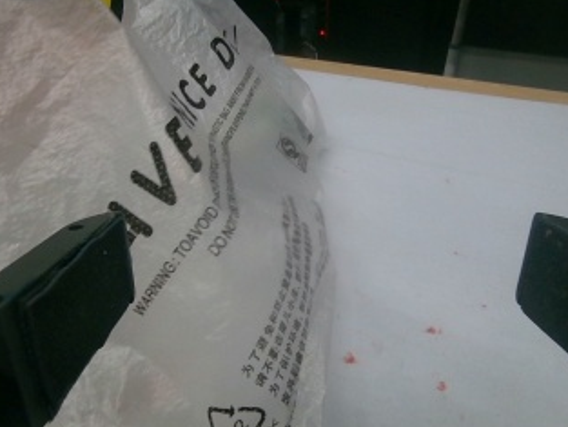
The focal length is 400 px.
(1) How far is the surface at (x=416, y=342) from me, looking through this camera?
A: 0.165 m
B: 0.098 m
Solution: A
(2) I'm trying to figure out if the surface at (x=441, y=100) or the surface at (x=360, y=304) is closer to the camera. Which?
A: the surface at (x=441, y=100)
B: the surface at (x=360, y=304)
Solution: B
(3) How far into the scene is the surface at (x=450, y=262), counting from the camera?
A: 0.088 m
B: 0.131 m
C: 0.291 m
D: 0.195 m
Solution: D
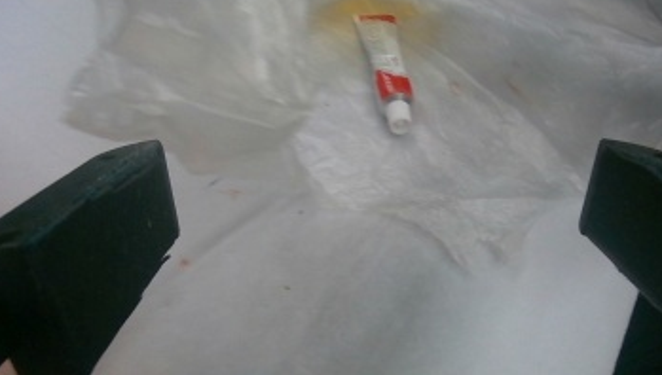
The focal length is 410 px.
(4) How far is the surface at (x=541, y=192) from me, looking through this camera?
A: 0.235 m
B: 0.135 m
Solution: A
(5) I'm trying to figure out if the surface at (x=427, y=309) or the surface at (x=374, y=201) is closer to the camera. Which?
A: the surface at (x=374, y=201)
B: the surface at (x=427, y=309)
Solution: B
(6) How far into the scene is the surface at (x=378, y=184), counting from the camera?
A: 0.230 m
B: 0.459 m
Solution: A
